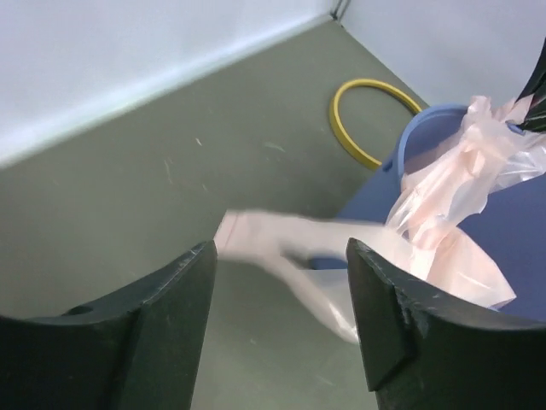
From the lens, the point at (409, 49) is about 0.85 m away.
The estimated depth of the point at (401, 76) from the camera is 0.90 m.
The distance between the camera and the point at (223, 96) comes out to 0.64 m.
